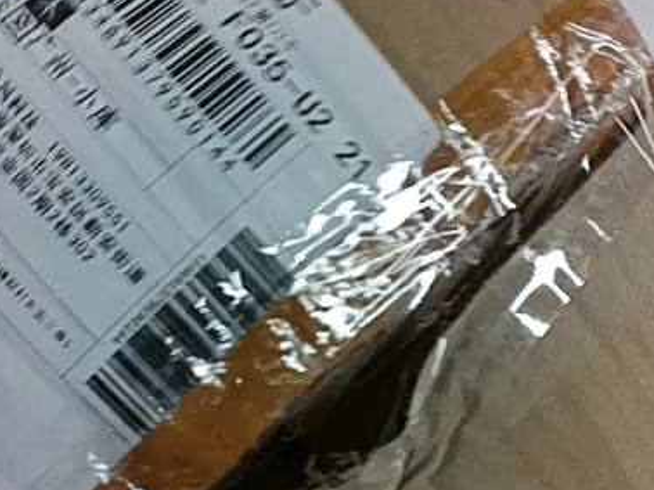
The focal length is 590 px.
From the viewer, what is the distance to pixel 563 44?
0.373 feet

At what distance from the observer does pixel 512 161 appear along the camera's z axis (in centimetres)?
10.7

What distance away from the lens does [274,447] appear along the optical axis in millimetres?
91

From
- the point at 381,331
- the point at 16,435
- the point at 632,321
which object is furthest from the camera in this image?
the point at 632,321

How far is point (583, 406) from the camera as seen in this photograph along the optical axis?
0.11 metres

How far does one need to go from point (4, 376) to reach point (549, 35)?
0.12 m

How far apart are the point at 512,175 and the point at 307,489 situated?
6.7 centimetres

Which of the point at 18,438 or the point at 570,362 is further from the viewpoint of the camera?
the point at 570,362

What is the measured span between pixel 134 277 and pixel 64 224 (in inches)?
0.51

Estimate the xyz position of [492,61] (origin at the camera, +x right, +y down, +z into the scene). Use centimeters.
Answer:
(3.2, -3.5, 10.6)

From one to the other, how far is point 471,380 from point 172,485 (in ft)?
0.18

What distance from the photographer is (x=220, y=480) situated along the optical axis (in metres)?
0.09

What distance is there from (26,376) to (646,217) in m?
0.13

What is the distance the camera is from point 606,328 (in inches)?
4.56

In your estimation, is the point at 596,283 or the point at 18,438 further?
the point at 596,283

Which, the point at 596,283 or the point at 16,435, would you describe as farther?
the point at 596,283

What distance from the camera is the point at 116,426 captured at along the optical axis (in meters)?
0.08

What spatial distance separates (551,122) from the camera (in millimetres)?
111

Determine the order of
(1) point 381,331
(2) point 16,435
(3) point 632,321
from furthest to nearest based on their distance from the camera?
1. (3) point 632,321
2. (1) point 381,331
3. (2) point 16,435

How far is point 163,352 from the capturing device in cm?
8.4

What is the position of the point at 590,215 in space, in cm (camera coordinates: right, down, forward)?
(5.5, -0.7, 11.5)

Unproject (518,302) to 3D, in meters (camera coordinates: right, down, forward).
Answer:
(0.036, 0.011, 0.108)

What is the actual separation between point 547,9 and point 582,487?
4.01 inches
